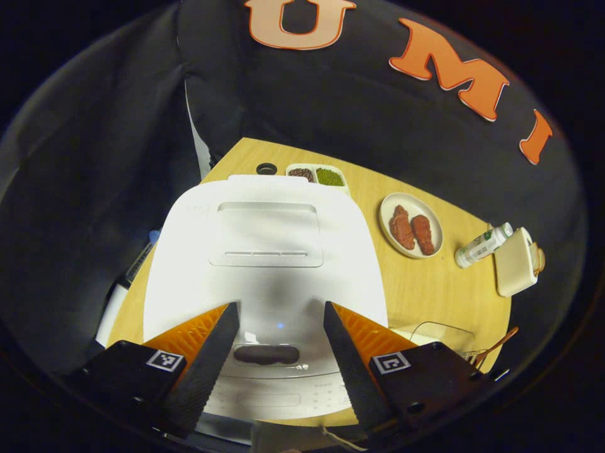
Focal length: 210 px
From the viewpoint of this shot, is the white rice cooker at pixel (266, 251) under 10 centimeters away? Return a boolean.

False

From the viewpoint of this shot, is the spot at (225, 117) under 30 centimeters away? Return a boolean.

False

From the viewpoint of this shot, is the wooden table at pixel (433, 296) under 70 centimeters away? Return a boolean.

True

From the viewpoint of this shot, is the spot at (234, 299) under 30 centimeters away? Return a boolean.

True

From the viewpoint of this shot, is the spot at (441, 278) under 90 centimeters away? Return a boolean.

True

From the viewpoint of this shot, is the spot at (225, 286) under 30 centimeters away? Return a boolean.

True

